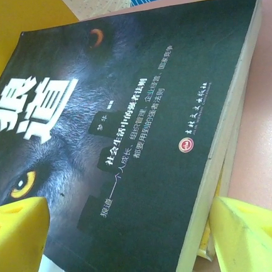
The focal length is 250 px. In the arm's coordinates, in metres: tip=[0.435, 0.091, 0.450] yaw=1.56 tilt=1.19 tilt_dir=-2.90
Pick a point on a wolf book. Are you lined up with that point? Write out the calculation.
Wolf book: at (116, 128)
Where the gripper would land if it went straight down: (141, 216)
Error right in the image ≈ -0.011 m
Error up in the image ≈ 0.044 m
Image right, in the arm's axes = (cos(yaw), sin(yaw)) = (cos(1.56), sin(1.56)) = (0.011, 1.000)
Image up, in the arm's axes = (-sin(yaw), cos(yaw)) = (-1.000, 0.011)
Move = error right · image right + error up · image up = -0.011 · (0.011, 1.000) + 0.044 · (-1.000, 0.011) = (-0.044, -0.011) m
New position = tip + move = (0.435, 0.091) + (-0.044, -0.011) = (0.391, 0.080) m
Length of the move = √((-0.044)² + (-0.011)²) = 0.045 m
Lined up (within 0.02 m)? 0.045 ≥ 0.02, so no
